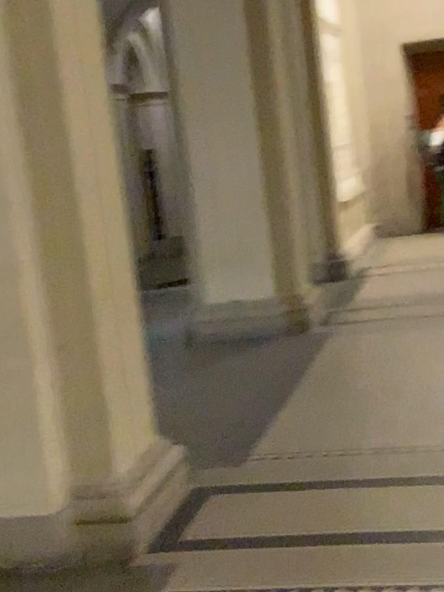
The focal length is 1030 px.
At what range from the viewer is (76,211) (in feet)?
13.4

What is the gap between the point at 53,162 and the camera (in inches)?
157

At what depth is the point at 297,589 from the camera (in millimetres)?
3473

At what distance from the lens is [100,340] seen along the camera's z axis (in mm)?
4209

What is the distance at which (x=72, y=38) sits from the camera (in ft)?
13.2

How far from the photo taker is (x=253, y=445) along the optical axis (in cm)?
502

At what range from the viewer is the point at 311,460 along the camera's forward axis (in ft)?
15.6

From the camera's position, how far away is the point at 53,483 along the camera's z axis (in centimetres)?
399
